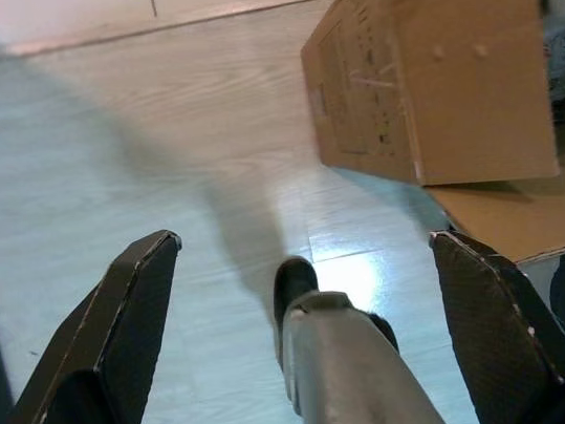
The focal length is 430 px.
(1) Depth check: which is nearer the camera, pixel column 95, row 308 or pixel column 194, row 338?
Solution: pixel column 95, row 308
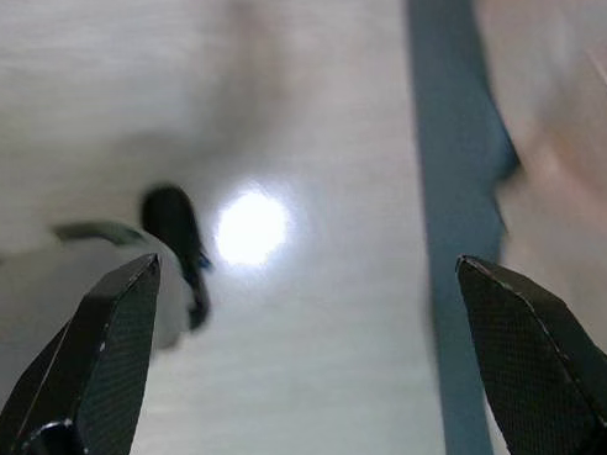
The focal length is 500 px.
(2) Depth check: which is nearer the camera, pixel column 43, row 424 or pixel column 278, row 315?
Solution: pixel column 43, row 424
